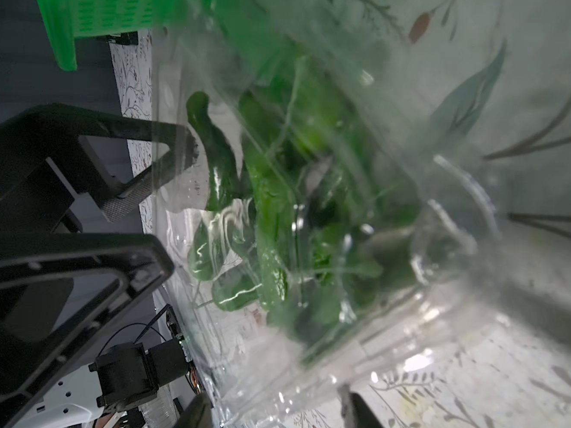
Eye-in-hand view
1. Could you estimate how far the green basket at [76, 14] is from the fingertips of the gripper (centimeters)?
21.5 centimetres.
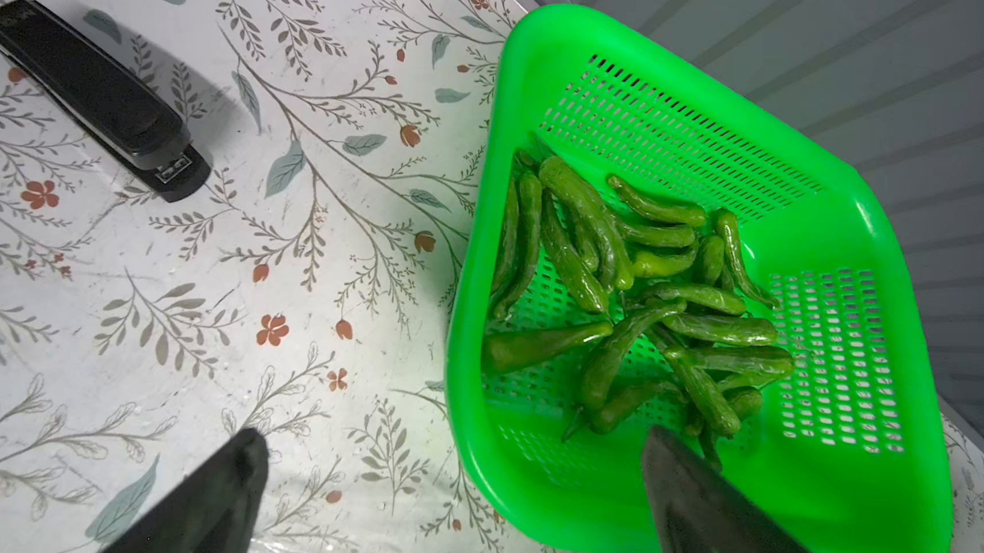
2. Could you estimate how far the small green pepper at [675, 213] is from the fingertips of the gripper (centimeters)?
31.1 centimetres.
